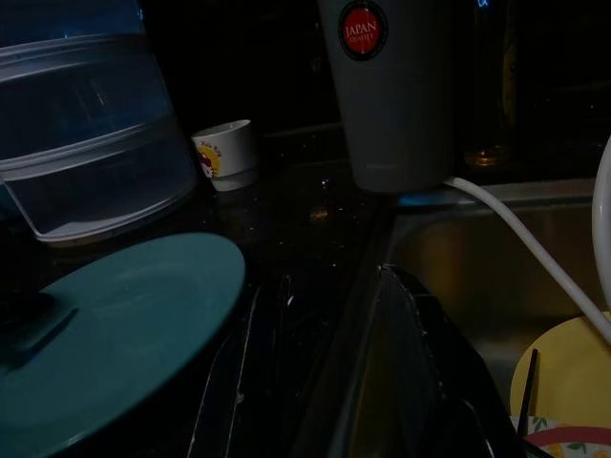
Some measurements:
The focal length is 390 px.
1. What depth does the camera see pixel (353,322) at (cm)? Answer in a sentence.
Pixel (353,322) is at a depth of 25.8 cm.
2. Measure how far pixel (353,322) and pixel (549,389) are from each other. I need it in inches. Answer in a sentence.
In the real scene, pixel (353,322) and pixel (549,389) are separated by 9.3 in, point to point.
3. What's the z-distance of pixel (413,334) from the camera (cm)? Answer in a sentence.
The camera sees pixel (413,334) at a depth of 8.0 cm.
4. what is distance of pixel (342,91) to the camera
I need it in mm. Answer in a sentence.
Relative to the camera, pixel (342,91) sits at a depth of 374 mm.
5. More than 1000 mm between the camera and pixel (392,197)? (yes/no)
No
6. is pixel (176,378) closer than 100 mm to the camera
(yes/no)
No
